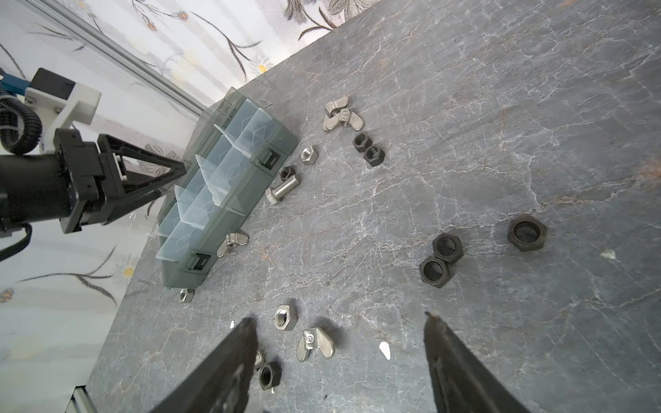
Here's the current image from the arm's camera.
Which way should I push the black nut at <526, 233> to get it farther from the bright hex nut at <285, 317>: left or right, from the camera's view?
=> right
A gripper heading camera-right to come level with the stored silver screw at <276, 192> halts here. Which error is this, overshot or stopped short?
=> overshot
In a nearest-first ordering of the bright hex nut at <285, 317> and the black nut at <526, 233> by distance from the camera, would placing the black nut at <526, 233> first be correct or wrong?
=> correct
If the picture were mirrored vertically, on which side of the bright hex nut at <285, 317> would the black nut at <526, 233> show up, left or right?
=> right
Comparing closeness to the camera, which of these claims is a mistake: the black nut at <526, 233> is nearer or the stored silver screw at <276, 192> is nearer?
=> the stored silver screw is nearer
